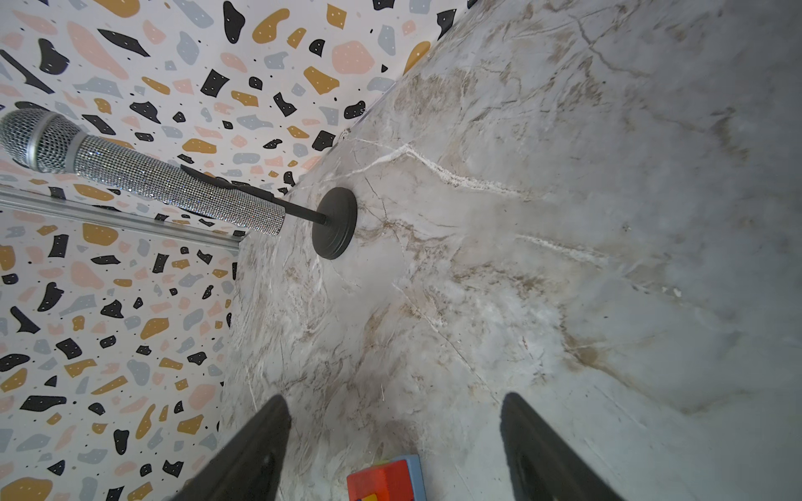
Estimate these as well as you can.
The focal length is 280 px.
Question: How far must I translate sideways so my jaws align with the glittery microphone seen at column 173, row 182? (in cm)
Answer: 23 left

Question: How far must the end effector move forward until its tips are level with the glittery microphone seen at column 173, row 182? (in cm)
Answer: 23

